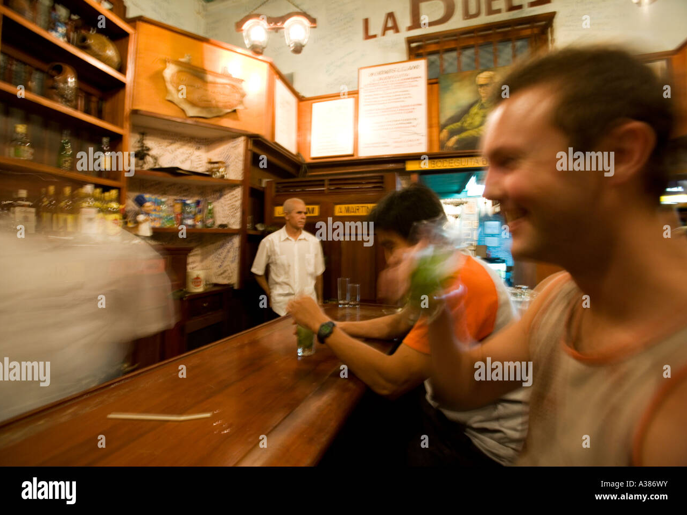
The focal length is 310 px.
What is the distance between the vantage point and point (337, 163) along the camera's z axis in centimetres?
426

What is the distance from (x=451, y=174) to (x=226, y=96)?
110 inches

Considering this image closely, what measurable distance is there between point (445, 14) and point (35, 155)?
16.5 ft

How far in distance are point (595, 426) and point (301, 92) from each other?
533 centimetres

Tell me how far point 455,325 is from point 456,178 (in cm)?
359

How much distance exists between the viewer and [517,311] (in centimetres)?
125

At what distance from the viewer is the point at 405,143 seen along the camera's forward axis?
3.89 metres

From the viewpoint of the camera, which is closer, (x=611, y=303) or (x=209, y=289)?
(x=611, y=303)

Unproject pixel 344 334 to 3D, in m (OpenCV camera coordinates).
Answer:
(0.00, 0.32, 1.25)

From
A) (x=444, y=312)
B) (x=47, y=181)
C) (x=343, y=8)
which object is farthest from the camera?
(x=343, y=8)

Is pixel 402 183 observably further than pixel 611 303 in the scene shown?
Yes

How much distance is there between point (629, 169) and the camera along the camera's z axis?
1.93 ft

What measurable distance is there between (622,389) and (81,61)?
352 centimetres

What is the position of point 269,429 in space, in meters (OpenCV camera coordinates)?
(-0.19, 0.44, 0.78)

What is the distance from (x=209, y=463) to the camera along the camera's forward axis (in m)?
0.65

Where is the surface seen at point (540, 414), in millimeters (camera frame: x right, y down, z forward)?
(513, 410, 793)

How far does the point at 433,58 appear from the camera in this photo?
13.8 ft

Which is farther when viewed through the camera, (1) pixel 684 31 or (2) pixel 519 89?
(1) pixel 684 31

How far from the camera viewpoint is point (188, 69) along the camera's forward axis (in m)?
3.09

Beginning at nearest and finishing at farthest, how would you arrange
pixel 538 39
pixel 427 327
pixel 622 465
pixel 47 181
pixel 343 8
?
pixel 622 465 → pixel 427 327 → pixel 47 181 → pixel 538 39 → pixel 343 8

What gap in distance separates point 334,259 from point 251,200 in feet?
4.29

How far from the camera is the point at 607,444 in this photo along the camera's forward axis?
0.59 meters

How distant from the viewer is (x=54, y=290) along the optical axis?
3.37ft
